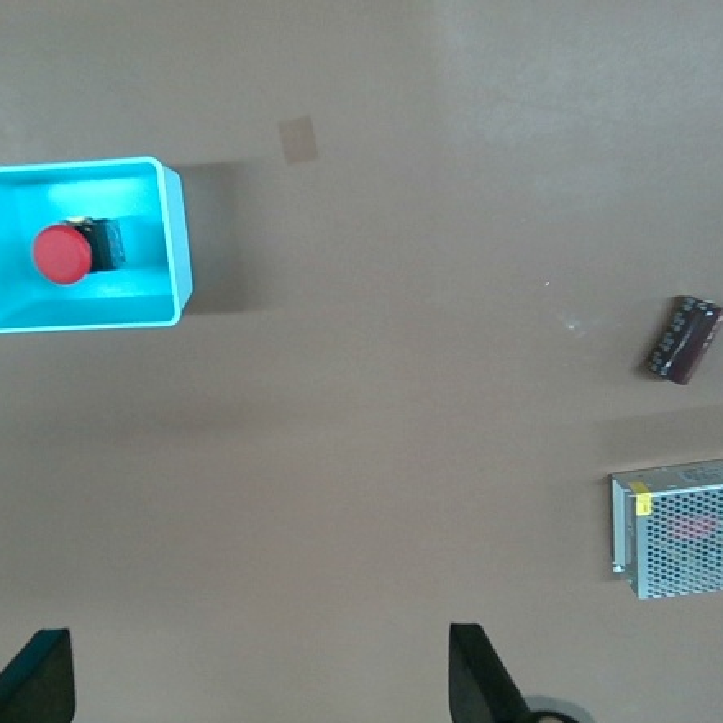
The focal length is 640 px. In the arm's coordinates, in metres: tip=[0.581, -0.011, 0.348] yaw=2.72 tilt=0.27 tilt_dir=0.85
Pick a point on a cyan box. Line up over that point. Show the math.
Cyan box: at (2, 205)
Spot straight below the gripper: (328, 324)
Offset right in the image ≈ -0.236 m
Offset up in the image ≈ 0.095 m
Image right, in the arm's axes = (cos(yaw), sin(yaw)) = (cos(2.72), sin(2.72)) = (-0.912, 0.409)
Image up, in the arm's axes = (-sin(yaw), cos(yaw)) = (-0.409, -0.912)
Move = offset right × image right + offset up × image up = -0.236 × (-0.912, 0.409) + 0.095 × (-0.409, -0.912) = (0.176, -0.183) m
Goal = tip + move = (0.581, -0.011) + (0.176, -0.183) = (0.757, -0.194) m
Distance to move = √(0.176² + (-0.183)²) = 0.254 m
Lined up already (within 0.02 m)? 0.254 ≥ 0.02, so no
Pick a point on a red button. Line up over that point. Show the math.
Red button: at (61, 246)
Spot straight below the gripper: (328, 324)
Offset right in the image ≈ -0.170 m
Offset up in the image ≈ 0.071 m
Image right, in the arm's axes = (cos(yaw), sin(yaw)) = (cos(2.72), sin(2.72)) = (-0.912, 0.409)
Image up, in the arm's axes = (-sin(yaw), cos(yaw)) = (-0.409, -0.912)
Move = offset right × image right + offset up × image up = -0.170 × (-0.912, 0.409) + 0.071 × (-0.409, -0.912) = (0.126, -0.134) m
Goal = tip + move = (0.581, -0.011) + (0.126, -0.134) = (0.707, -0.145) m
Distance to move = √(0.126² + (-0.134)²) = 0.184 m
Lined up already (within 0.02 m)? 0.184 ≥ 0.02, so no
